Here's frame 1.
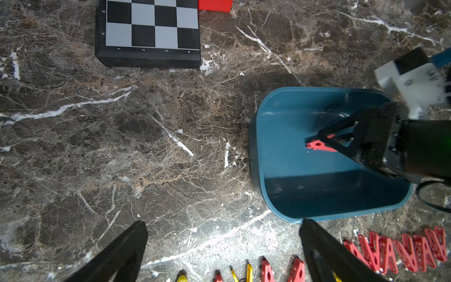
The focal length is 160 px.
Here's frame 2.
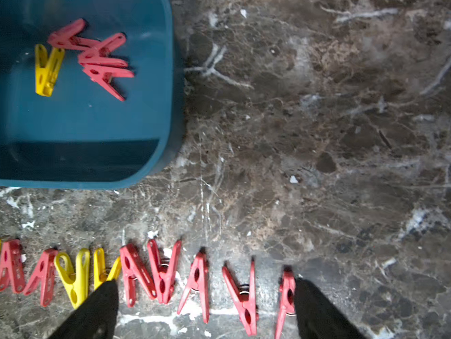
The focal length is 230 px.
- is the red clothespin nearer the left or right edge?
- Left
